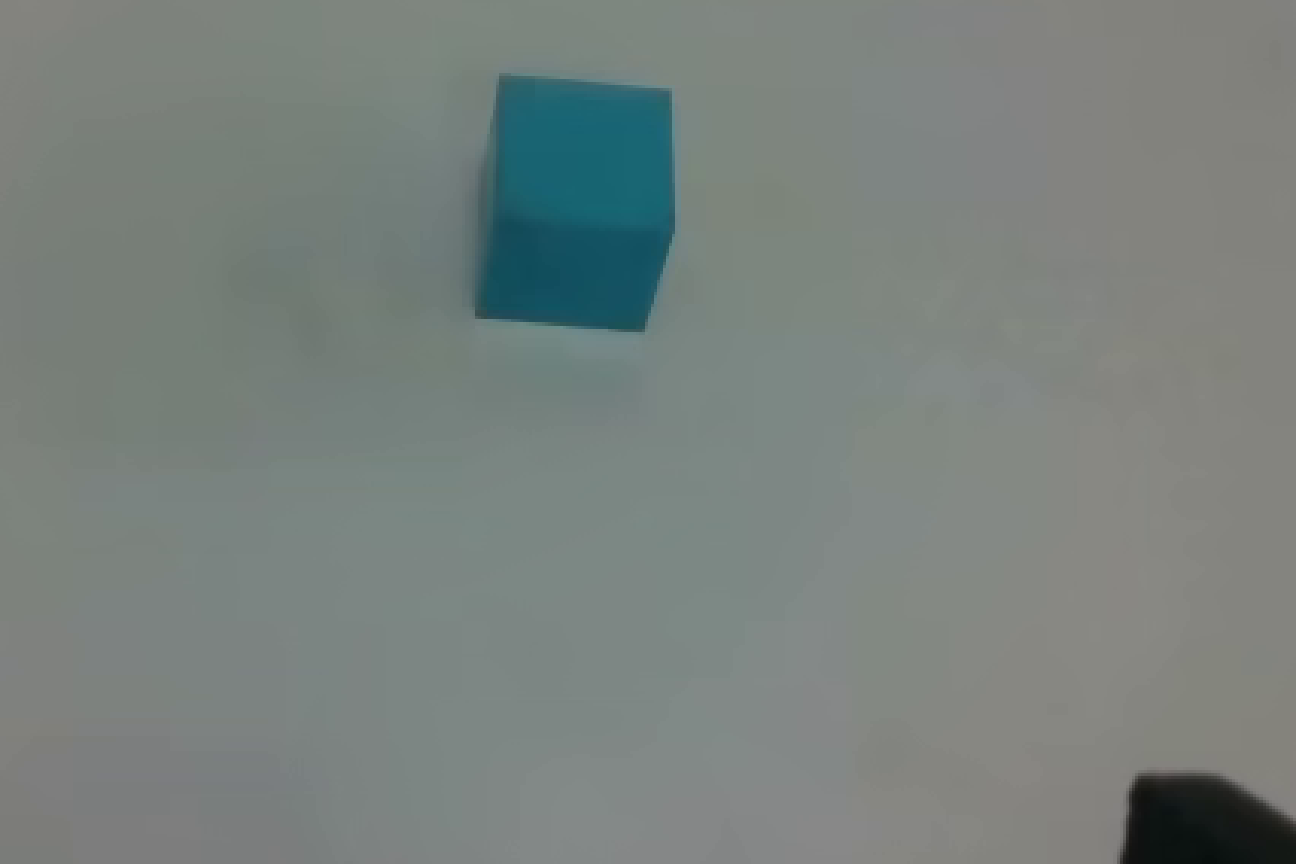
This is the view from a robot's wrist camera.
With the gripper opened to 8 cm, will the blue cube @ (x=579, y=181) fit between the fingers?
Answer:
yes
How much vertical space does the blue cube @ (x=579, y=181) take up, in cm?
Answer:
It stands 4 cm high.
